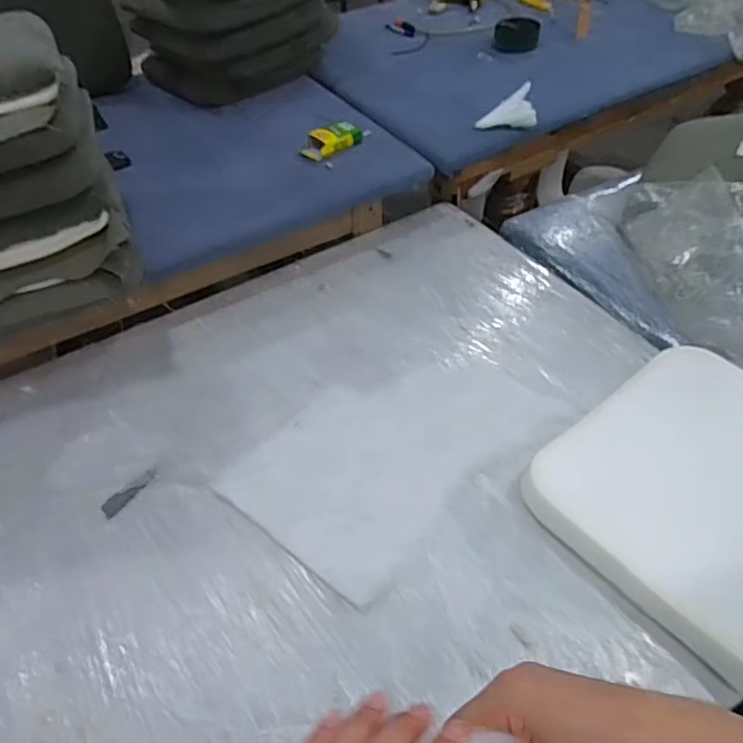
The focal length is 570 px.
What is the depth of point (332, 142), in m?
1.381
